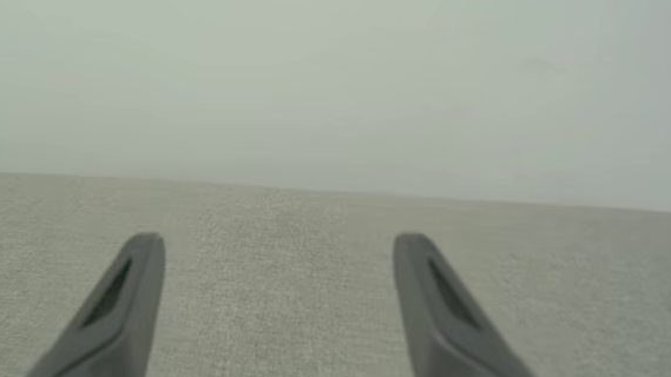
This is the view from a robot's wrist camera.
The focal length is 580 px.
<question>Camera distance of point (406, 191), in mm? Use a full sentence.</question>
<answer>Looking through the camera, point (406, 191) is about 657 mm away.</answer>
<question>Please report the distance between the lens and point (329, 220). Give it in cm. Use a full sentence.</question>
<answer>Relative to the camera, point (329, 220) sits at a depth of 42.2 cm.</answer>
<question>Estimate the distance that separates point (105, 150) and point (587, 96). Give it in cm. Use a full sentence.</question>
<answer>As the crow flies, point (105, 150) to point (587, 96) is 52.0 cm.</answer>
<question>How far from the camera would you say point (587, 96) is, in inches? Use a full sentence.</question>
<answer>The distance between the lens and point (587, 96) is 23.7 in.</answer>
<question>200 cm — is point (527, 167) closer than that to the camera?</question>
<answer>Yep</answer>
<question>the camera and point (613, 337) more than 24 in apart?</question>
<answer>Nope</answer>
